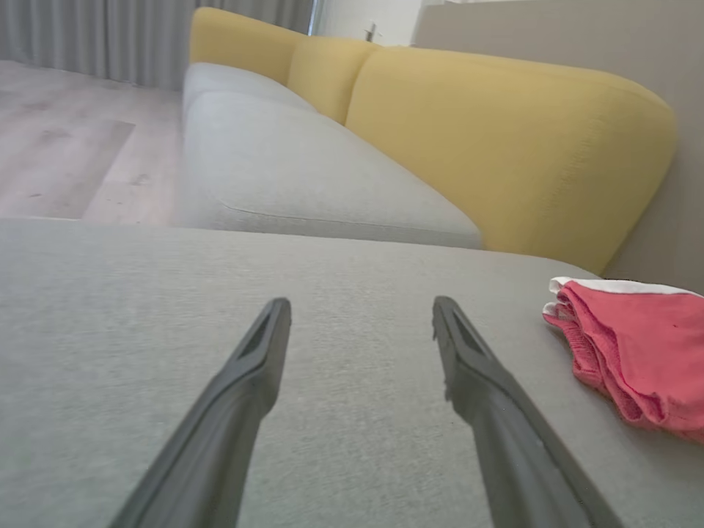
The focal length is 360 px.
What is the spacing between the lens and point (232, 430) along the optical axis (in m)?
0.066

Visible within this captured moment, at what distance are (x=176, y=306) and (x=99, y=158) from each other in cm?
155.4

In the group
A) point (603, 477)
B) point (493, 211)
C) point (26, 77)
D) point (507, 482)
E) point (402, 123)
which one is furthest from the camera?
point (26, 77)

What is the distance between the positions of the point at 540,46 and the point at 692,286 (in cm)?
80.8

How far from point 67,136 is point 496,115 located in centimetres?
173.0

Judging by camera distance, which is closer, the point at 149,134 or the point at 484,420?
the point at 484,420

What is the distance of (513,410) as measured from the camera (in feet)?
0.219

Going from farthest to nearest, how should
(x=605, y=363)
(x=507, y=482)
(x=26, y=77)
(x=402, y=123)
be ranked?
(x=26, y=77)
(x=402, y=123)
(x=605, y=363)
(x=507, y=482)

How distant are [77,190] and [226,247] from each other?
45.05 inches

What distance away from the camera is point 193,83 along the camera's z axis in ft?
5.495

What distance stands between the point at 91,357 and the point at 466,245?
644 mm

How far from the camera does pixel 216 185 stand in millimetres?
570

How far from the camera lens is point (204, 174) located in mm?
615

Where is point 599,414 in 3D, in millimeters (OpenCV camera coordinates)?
(179, 109, 245)

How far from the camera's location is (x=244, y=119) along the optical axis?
3.077ft

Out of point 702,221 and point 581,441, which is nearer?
point 581,441

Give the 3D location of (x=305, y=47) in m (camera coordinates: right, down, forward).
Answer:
(-0.279, -1.309, 2.201)

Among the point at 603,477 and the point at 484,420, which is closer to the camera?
the point at 484,420

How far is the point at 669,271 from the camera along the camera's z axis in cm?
72.2

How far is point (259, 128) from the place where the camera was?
34.59 inches

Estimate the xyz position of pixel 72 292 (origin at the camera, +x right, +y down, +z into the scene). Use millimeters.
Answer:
(-176, 18, 223)

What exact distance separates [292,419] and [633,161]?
0.797 meters

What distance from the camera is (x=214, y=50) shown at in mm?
2384
